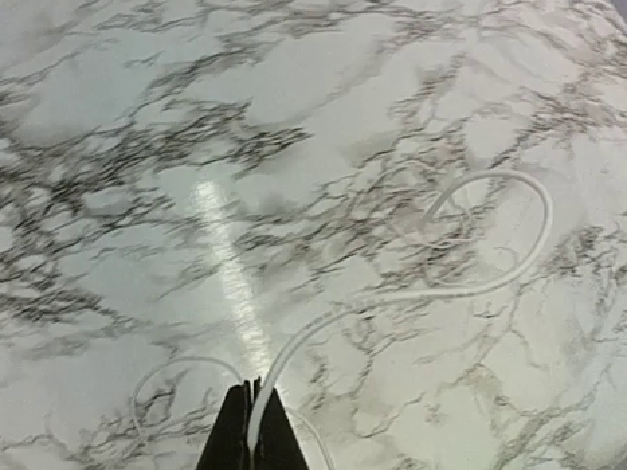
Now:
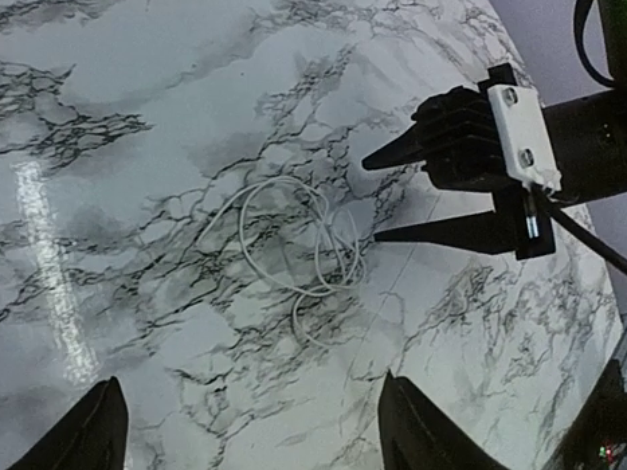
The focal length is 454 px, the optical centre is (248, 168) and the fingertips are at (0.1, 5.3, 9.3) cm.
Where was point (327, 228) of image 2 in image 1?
[449, 199]
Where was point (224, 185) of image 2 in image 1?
[368, 172]
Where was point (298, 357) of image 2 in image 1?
[428, 296]
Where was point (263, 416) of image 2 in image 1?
[402, 340]
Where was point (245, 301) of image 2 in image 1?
[387, 253]
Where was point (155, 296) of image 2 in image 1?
[322, 251]
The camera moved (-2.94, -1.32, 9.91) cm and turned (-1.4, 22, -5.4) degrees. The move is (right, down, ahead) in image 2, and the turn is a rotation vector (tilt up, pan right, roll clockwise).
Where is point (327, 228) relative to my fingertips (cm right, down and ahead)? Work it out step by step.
In image 1: (449, 199)
Lens distortion: too large to triangulate
Estimated depth ~ 28.3 cm
Right of the camera = (x - centre x) * depth / focal length = (327 - 248) * 28.3 / 454 = 4.9 cm
Down from the camera = (y - centre y) * depth / focal length = (228 - 168) * 28.3 / 454 = 3.7 cm
From the fingertips = (right, down, depth) - fingertips = (4.9, 3.7, 28.3) - (0.1, 5.3, 9.3) = (4.8, -1.6, 19.0) cm
Between the fingers? no
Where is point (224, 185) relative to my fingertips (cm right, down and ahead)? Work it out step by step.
In image 1: (368, 172)
Lens distortion: too large to triangulate
Estimated depth ~ 26.0 cm
Right of the camera = (x - centre x) * depth / focal length = (224 - 248) * 26.0 / 454 = -1.4 cm
Down from the camera = (y - centre y) * depth / focal length = (185 - 168) * 26.0 / 454 = 1.0 cm
From the fingertips = (right, down, depth) - fingertips = (-1.4, 1.0, 26.0) - (0.1, 5.3, 9.3) = (-1.5, -4.3, 16.7) cm
Between the fingers? no
